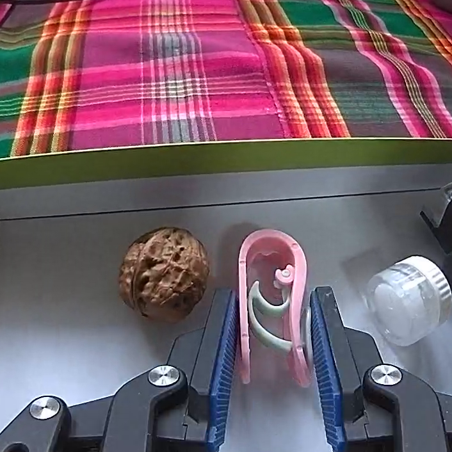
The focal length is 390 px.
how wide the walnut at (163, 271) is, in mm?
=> 26
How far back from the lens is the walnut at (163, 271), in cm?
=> 10.8
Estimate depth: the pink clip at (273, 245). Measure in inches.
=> 4.9
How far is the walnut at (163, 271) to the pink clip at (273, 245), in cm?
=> 3.7
